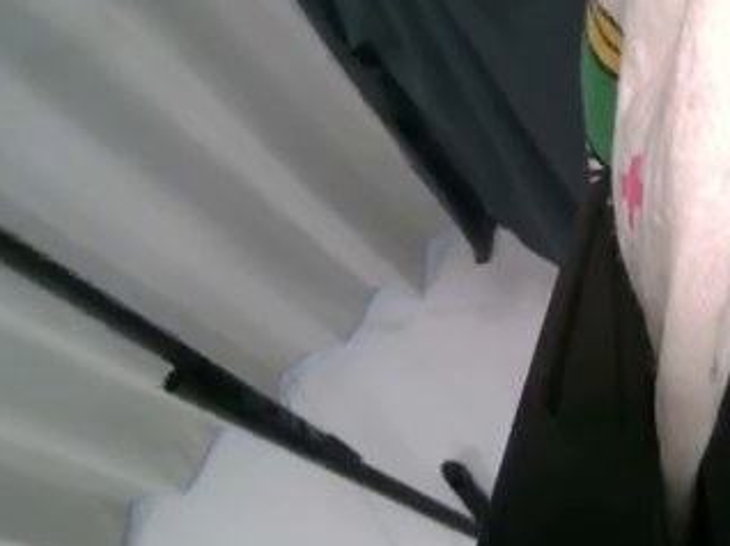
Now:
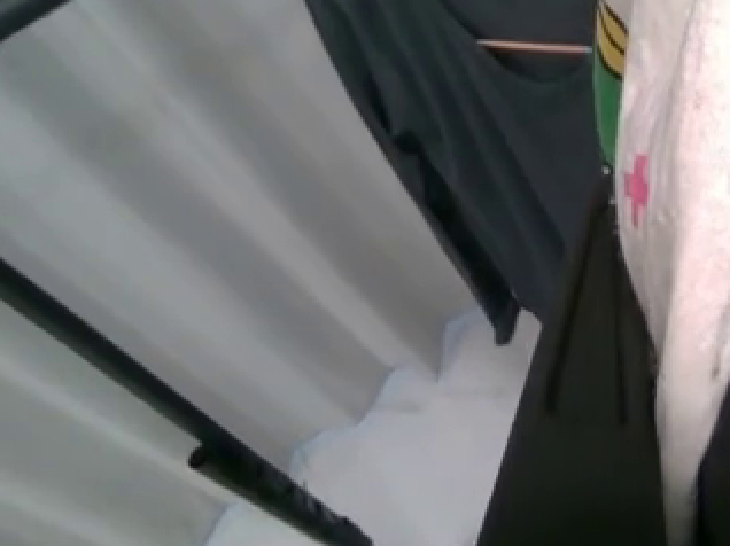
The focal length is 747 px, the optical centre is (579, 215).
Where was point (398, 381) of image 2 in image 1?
[383, 301]
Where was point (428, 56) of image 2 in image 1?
out of view
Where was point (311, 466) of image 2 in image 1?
[301, 388]
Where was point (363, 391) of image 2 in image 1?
[349, 312]
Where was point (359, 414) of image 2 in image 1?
[346, 334]
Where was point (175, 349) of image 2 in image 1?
[151, 278]
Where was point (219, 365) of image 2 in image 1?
[198, 292]
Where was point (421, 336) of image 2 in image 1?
[401, 253]
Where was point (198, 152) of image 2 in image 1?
[153, 72]
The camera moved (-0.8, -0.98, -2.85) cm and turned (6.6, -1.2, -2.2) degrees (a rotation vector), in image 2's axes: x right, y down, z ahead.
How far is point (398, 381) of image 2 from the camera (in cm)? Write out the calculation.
In image 1: (383, 301)
Lens distortion: small
With the camera's turn undone = (383, 301) rotated by (-6.6, 1.2, 2.2) degrees = (391, 382)
Parallax in x = 391 - 398 = -7 px, too small to triangulate
Estimated depth ~ 159.9 cm
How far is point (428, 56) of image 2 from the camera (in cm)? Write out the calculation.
In image 1: out of view, so can't triangulate
Estimated depth ~ 67.0 cm
